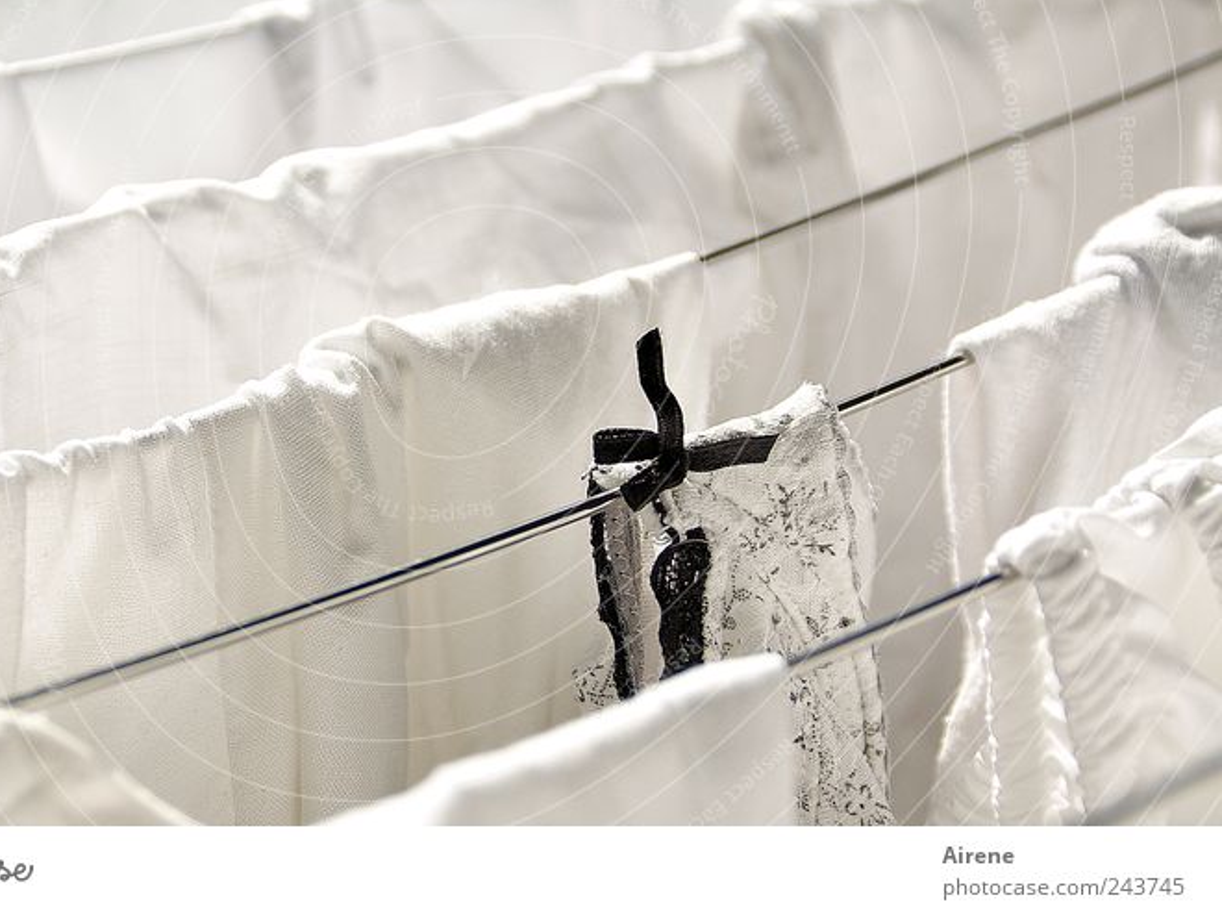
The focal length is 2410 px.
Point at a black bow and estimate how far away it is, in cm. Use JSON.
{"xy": [665, 428], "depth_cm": 100.6}
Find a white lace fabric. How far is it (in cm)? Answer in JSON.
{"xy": [767, 590], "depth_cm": 106.4}
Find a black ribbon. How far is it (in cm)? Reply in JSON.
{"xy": [667, 438], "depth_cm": 100.8}
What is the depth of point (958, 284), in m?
1.347
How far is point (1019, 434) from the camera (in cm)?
112.3
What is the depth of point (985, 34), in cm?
131.6
